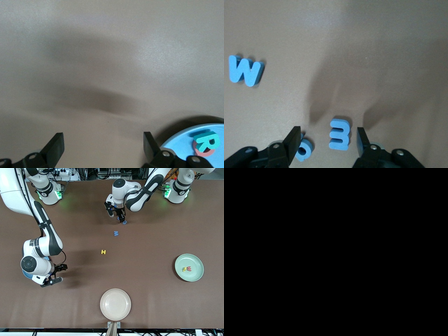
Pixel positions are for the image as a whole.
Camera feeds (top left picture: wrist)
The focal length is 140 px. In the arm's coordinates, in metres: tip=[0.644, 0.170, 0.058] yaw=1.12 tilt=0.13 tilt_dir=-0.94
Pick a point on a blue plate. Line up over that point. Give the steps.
Blue plate: at (182, 143)
Spot straight below the gripper: (108, 112)
Gap right in the image ~ 0.121 m
Gap up in the image ~ -0.050 m
Image right, in the arm's axes = (cos(yaw), sin(yaw)) = (cos(1.12), sin(1.12)) = (0.436, 0.900)
Image up, in the arm's axes = (-sin(yaw), cos(yaw)) = (-0.900, 0.436)
Move = gap right * image right + gap up * image up = 0.121 * (0.436, 0.900) + (-0.050) * (-0.900, 0.436) = (0.098, 0.087) m
New position = tip + move = (0.644, 0.170) + (0.098, 0.087) = (0.742, 0.257) m
Distance to move = sqrt(0.098**2 + 0.087**2) = 0.131 m
Already lined up (within 0.02 m)? 0.131 >= 0.02, so no
